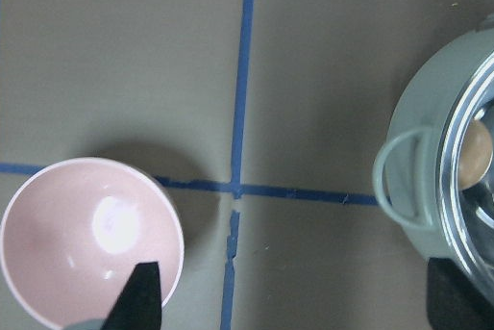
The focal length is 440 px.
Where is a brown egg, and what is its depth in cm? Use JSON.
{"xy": [477, 149], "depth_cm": 35.7}
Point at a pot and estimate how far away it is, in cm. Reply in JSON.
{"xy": [459, 219], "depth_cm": 29.2}
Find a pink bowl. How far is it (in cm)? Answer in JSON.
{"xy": [87, 217], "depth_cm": 42.6}
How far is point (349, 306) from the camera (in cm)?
44.7
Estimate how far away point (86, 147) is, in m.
0.440
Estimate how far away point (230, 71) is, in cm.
43.5
